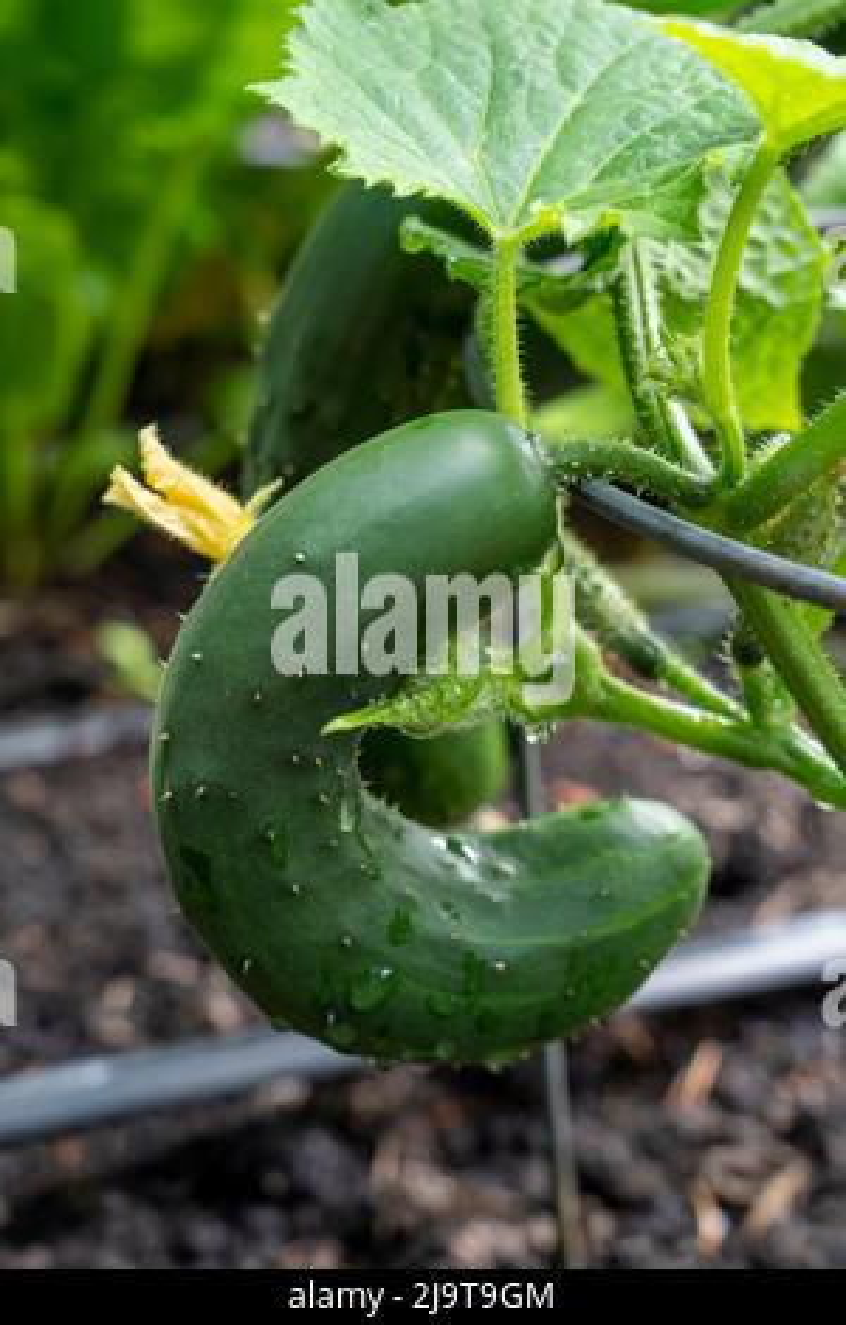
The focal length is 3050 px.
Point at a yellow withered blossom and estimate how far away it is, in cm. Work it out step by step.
Position in the image: (184, 503)
Edges: (117, 469), (249, 531)
Apparent span = √((249 − 117)² + (531 − 469)²) = 146 px
Real span ≈ 3.3 cm
Distance = focal length × real span / apparent span = 3050 × 3.3 / 146 = 68.9 cm
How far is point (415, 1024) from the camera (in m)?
0.677
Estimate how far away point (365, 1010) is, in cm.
66.9
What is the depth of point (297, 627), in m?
0.623
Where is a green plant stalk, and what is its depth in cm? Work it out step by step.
Position in the image: (726, 317)
Edges: (726, 486), (765, 139)
Apparent span = √((765 − 726)² + (486 − 139)²) = 349 px
Real span ≈ 7.3 cm
Distance = focal length × real span / apparent span = 3050 × 7.3 / 349 = 63.8 cm
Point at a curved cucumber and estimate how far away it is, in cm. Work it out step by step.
Position in the image: (365, 864)
Edges: (308, 480), (472, 1061)
Apparent span = √((472 − 308)² + (1061 − 480)²) = 604 px
Real span ≈ 13.1 cm
Distance = focal length × real span / apparent span = 3050 × 13.1 / 604 = 66.2 cm
